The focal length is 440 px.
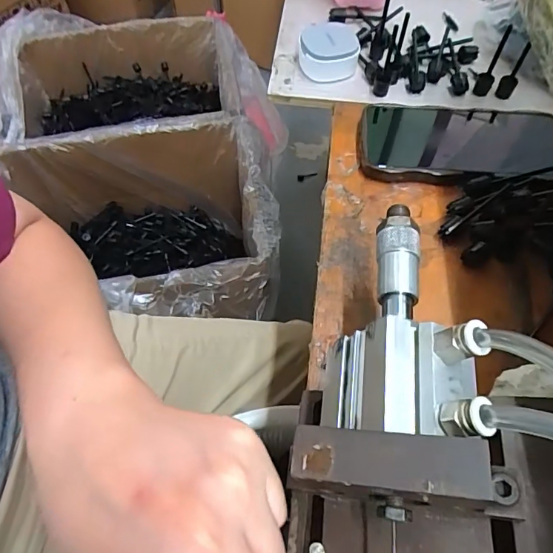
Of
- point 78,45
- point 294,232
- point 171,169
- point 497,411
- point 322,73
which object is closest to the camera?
point 497,411

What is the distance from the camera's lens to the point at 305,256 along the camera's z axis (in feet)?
4.261

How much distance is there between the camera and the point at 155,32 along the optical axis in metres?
0.955

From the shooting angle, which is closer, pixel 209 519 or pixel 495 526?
pixel 209 519

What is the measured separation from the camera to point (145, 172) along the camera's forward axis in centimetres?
83.2

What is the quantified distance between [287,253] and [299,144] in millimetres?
346

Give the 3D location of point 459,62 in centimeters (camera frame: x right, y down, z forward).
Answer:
(17.9, -21.0, 43.5)

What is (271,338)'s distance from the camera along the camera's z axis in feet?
1.590

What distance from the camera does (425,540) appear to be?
0.202 m

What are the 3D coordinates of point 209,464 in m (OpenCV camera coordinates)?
(-0.023, 0.064, 0.150)

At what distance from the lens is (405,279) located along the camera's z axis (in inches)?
9.16

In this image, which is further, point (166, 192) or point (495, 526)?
point (166, 192)

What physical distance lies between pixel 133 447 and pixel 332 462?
0.073 metres

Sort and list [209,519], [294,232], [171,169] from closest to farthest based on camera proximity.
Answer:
[209,519] → [171,169] → [294,232]

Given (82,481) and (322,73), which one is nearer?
(82,481)

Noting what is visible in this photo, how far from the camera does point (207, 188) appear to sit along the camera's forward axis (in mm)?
878

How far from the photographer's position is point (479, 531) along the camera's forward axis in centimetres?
19.8

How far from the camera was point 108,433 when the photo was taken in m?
0.165

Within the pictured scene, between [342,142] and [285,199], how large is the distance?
34.76 inches

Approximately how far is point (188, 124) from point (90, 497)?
717 millimetres

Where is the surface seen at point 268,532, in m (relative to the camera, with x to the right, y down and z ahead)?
(-0.003, 0.091, 0.158)

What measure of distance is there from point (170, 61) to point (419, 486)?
105.8 cm

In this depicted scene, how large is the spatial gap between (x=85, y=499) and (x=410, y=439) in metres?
0.115
